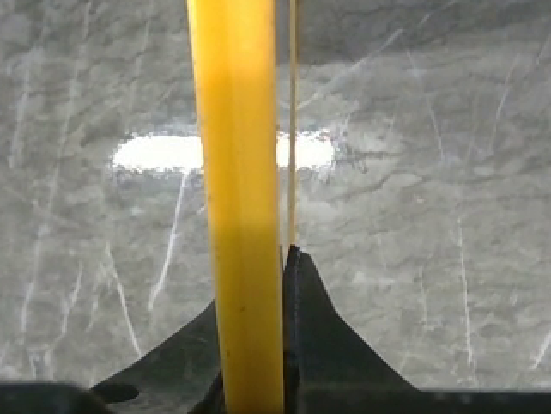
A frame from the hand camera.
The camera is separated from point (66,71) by 38 centimetres.
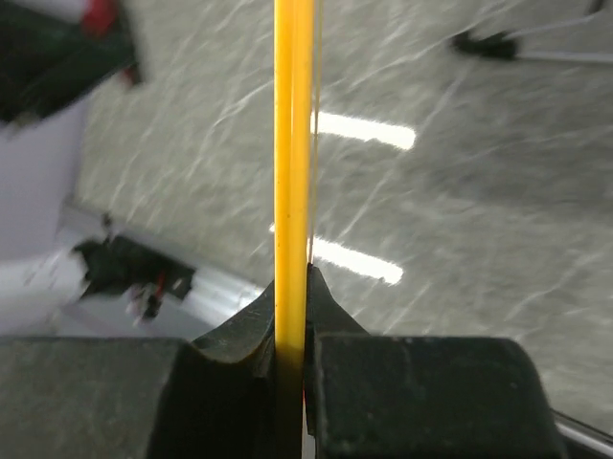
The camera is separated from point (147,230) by 70 centimetres.
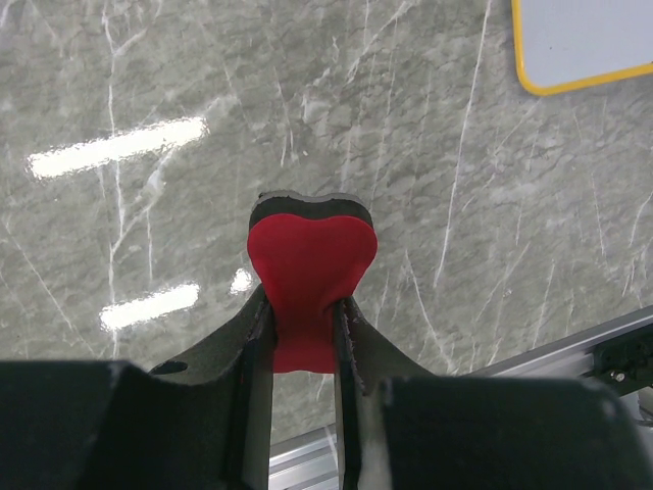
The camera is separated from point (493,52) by 35 centimetres.
